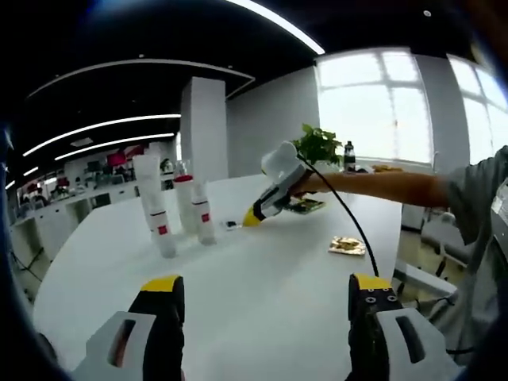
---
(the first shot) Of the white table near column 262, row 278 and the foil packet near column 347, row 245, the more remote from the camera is the foil packet.
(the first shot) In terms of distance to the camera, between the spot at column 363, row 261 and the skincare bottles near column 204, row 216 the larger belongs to the skincare bottles near column 204, row 216.
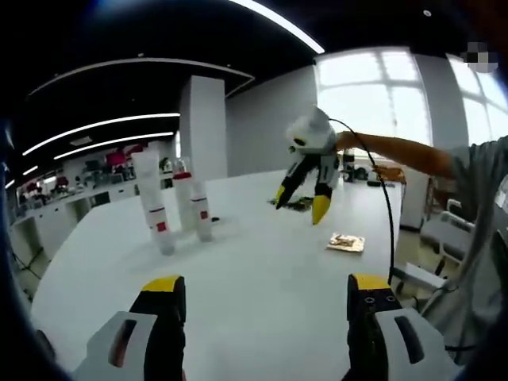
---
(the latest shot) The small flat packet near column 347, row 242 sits 26.7 centimetres from the camera.
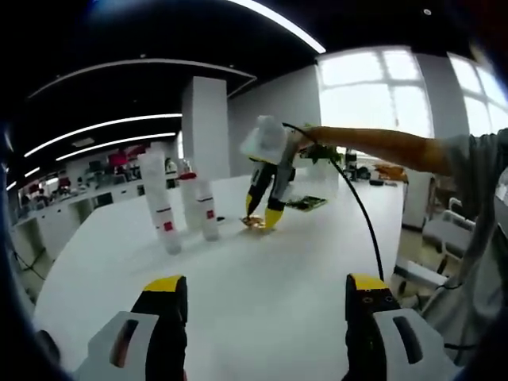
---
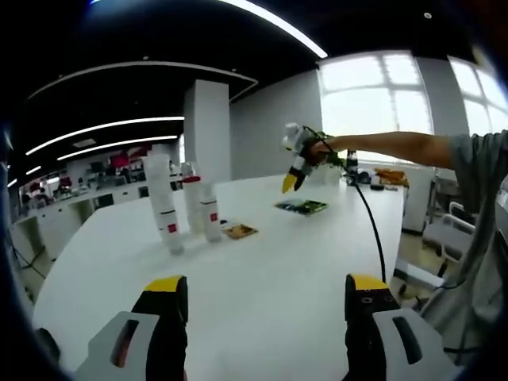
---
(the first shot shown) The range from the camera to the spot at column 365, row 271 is 19.3 centimetres.
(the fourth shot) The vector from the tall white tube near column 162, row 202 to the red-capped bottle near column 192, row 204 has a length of 10.6 centimetres.
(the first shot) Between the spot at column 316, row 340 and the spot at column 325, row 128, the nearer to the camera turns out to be the spot at column 316, row 340.
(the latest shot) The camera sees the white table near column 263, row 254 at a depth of 27.5 centimetres.
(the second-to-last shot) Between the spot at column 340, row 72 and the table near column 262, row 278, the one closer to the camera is the table near column 262, row 278.
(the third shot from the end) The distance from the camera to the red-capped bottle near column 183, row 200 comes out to 34.3 centimetres.
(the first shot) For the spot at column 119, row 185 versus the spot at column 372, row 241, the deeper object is the spot at column 119, row 185.
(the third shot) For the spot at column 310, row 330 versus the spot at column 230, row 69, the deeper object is the spot at column 230, row 69.
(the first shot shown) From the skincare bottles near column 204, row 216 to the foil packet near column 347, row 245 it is 26.5 centimetres.
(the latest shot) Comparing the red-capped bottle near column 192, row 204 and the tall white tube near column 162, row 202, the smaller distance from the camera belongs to the tall white tube.
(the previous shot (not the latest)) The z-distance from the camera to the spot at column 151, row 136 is 420.6 centimetres.
